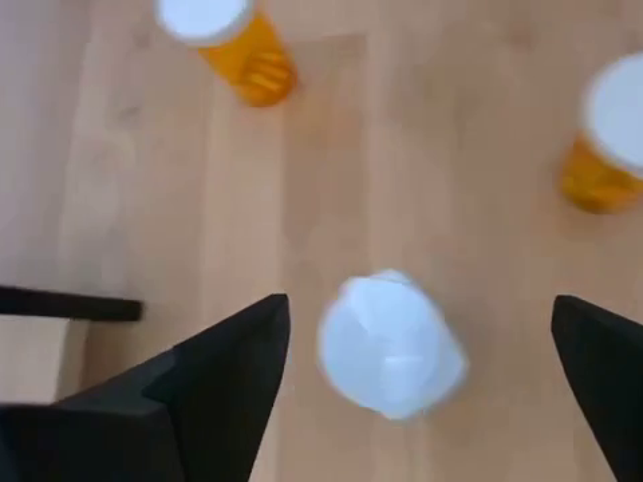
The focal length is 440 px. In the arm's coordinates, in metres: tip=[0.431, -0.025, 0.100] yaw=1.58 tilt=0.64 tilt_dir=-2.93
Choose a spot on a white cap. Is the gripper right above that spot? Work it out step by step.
White cap: at (390, 344)
Spot straight below the gripper: (428, 328)
Offset right in the picture ~ -0.011 m
Offset up in the picture ~ -0.004 m
Picture right, in the arm's axes = (cos(yaw), sin(yaw)) = (cos(1.58), sin(1.58)) = (-0.009, 1.000)
Picture up, in the arm's axes = (-sin(yaw), cos(yaw)) = (-1.000, -0.009)
Move = offset right * picture right + offset up * picture up = -0.011 * (-0.009, 1.000) + (-0.004) * (-1.000, -0.009) = (0.004, -0.011) m
Goal = tip + move = (0.431, -0.025) + (0.004, -0.011) = (0.435, -0.036) m
Length of the move = sqrt(0.004**2 + (-0.011)**2) = 0.012 m
Lined up (within 0.02 m)? 0.012 < 0.02, so yes
